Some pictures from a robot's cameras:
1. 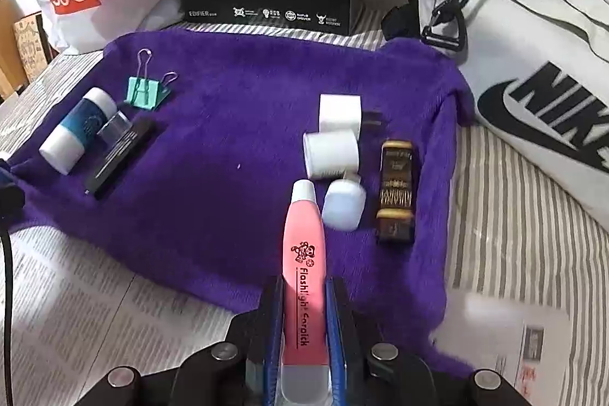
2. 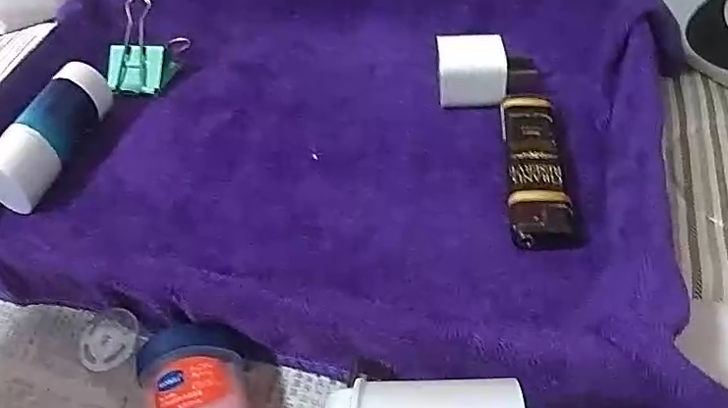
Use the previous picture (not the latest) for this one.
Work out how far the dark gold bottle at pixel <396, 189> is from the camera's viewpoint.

In camera coordinates, the dark gold bottle at pixel <396, 189> has a depth of 20.2cm.

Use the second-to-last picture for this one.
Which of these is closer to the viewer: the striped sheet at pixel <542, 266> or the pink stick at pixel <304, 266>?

From the camera's viewpoint, the closer of the striped sheet at pixel <542, 266> and the pink stick at pixel <304, 266> is the pink stick.

